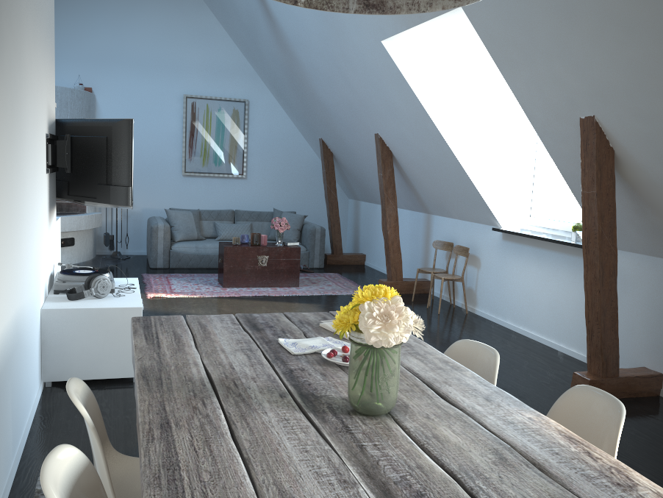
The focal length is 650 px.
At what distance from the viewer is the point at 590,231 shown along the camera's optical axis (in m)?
4.26

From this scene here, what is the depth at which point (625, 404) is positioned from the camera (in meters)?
4.32

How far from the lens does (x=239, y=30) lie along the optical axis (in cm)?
915

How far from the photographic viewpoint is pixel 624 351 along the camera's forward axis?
4.87 metres

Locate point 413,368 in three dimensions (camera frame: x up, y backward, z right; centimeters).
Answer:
(-42, -229, 29)

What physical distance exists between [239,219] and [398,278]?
2931 millimetres

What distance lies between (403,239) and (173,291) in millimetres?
3122

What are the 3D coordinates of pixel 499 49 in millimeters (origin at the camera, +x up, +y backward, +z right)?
(1347, -4420, 1136)

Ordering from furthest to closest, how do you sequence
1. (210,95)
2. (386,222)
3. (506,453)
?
(210,95) > (386,222) > (506,453)

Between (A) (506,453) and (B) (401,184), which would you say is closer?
(A) (506,453)

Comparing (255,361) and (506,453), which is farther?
(255,361)

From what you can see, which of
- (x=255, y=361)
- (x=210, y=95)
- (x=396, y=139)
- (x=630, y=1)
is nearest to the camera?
(x=255, y=361)

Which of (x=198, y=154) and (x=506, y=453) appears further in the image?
(x=198, y=154)

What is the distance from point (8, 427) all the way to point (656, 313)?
4.10 metres

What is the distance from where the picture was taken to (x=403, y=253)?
8657mm

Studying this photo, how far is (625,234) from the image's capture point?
4717mm

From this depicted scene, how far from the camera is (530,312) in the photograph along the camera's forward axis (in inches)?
236

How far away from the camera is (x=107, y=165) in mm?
4664

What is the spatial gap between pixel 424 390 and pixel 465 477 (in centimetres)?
59

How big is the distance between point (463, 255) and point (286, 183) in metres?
4.21

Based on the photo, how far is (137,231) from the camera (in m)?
9.78

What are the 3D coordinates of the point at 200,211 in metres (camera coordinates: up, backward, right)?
(0.54, -9.42, -1.89)

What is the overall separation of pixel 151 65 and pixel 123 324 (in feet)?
20.8
